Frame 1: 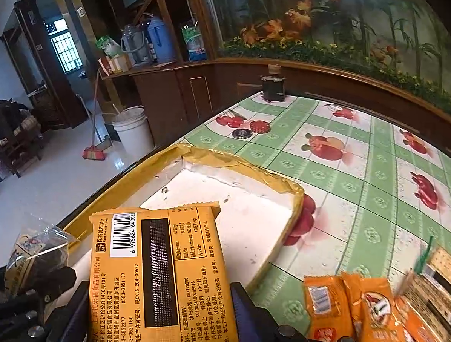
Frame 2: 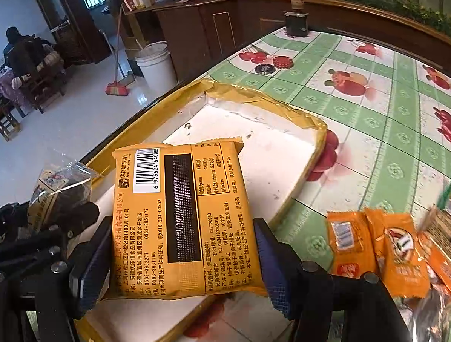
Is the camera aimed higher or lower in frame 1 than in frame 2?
higher
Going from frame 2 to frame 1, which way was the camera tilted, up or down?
up
